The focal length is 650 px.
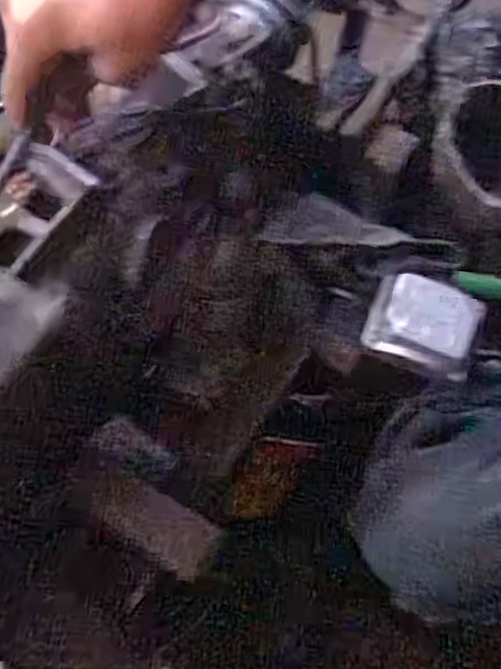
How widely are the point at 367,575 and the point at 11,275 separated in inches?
14.07

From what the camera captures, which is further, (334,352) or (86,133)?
(334,352)

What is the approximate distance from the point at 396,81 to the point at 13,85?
32.7 cm

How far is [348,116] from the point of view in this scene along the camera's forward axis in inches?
20.69

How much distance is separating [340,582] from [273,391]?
0.163 metres

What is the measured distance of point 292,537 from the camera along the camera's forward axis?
1.767 feet

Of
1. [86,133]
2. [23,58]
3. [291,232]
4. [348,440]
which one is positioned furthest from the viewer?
[348,440]

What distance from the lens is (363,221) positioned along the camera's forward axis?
0.521m

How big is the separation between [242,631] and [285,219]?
314mm

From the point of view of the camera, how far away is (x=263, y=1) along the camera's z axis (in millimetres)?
494

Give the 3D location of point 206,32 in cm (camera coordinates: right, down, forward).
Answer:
(-3.0, -23.5, 49.7)

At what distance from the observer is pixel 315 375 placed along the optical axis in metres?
0.560

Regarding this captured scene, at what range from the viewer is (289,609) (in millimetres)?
517

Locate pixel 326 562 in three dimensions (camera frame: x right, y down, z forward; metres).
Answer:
(0.066, 0.182, 0.534)

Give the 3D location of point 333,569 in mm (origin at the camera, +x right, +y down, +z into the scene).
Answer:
(72, 188, 534)

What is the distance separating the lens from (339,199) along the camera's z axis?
52.2cm

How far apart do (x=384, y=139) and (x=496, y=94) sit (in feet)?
0.365

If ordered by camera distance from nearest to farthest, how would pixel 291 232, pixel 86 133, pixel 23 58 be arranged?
pixel 23 58 → pixel 86 133 → pixel 291 232

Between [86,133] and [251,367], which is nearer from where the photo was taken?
[86,133]

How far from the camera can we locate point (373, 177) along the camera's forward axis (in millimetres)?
524

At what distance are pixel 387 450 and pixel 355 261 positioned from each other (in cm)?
17.2

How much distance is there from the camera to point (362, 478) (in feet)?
1.849
